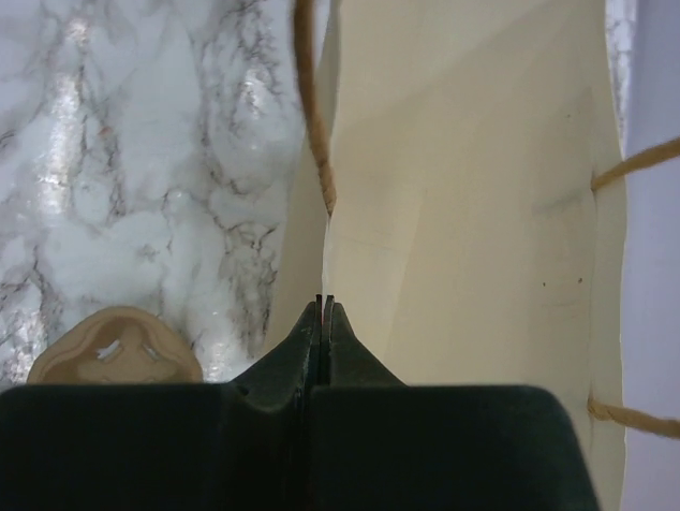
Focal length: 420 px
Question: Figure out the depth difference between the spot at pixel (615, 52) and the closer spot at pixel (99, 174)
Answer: Around 22.5 centimeters deeper.

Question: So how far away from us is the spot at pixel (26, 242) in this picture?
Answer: Maybe 32.9 centimeters.

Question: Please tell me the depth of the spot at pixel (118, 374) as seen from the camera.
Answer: Estimated at 34.6 centimeters.

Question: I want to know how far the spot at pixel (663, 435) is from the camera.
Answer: Somewhere near 48.0 centimeters.

